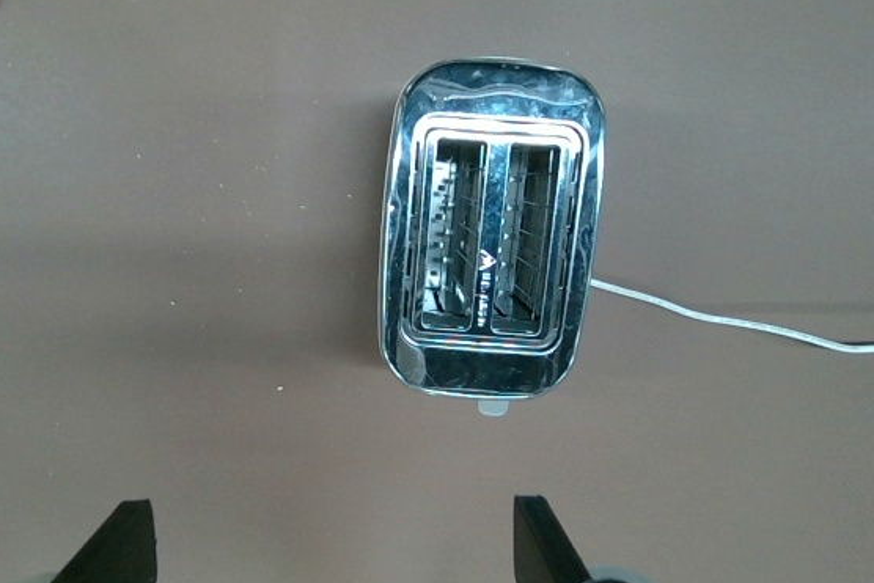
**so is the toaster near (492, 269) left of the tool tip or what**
no

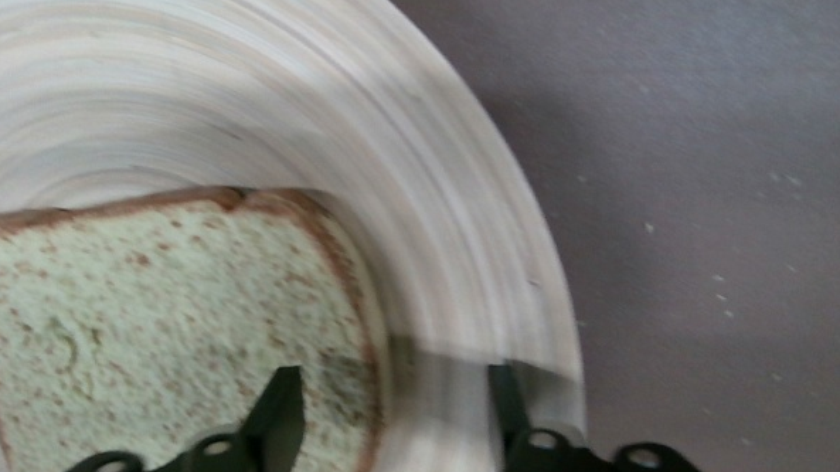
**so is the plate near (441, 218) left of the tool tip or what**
no

